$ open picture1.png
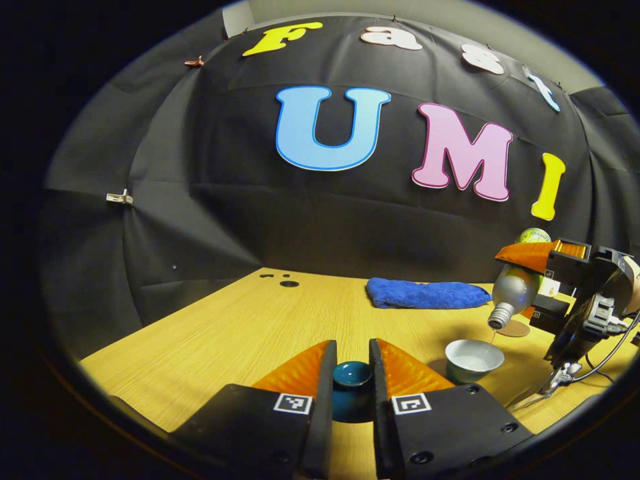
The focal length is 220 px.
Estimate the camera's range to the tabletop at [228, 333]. Approx. 28.9 cm
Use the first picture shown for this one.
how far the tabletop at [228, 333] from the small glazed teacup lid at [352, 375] Approx. 26.5 cm
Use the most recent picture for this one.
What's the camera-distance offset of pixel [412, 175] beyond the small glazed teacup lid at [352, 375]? Approx. 45.4 cm
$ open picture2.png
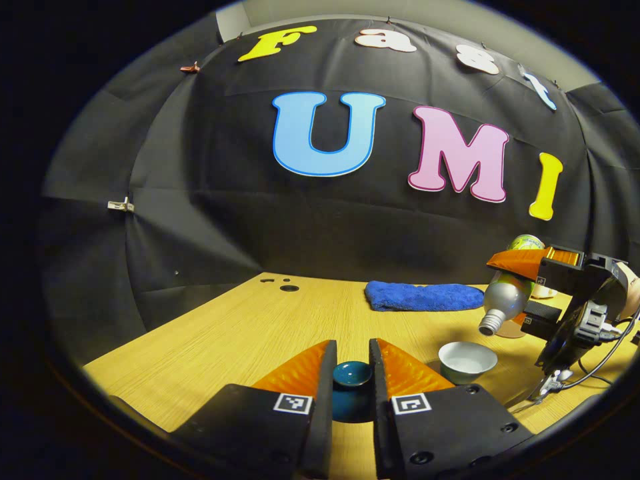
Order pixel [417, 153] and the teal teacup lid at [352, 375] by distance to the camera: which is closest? The teal teacup lid at [352, 375]
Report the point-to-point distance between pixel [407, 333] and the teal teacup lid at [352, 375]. Approx. 31.6 cm
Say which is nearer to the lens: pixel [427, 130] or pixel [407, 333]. Pixel [407, 333]
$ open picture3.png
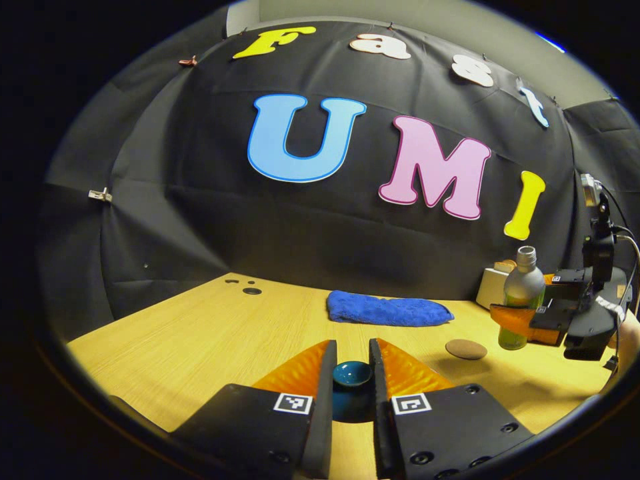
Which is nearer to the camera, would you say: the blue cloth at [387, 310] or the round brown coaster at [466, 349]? The round brown coaster
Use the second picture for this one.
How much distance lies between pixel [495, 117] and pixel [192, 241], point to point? Approx. 115.7 cm
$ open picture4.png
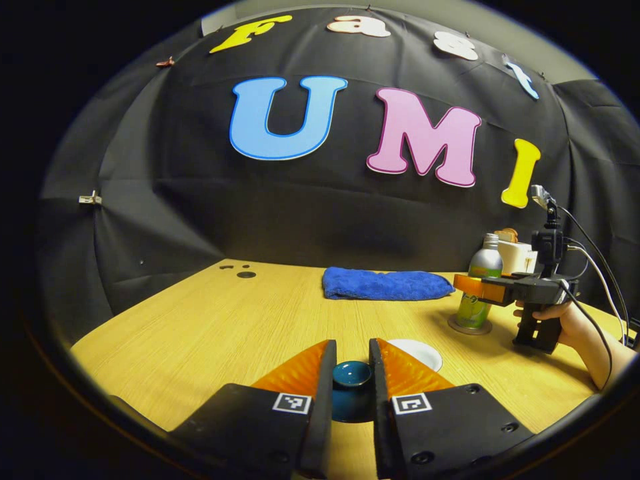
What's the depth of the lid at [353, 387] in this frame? Approx. 9.1 cm
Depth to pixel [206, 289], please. Approx. 46.7 cm
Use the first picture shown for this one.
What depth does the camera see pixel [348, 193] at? Approx. 59.5 cm
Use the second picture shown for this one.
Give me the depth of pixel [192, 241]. Approx. 61.5 cm
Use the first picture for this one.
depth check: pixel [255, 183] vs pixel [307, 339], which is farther Pixel [255, 183]
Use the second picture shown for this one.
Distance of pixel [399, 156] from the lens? Approx. 55.3 cm
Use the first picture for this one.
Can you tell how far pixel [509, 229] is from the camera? Approx. 53.8 cm
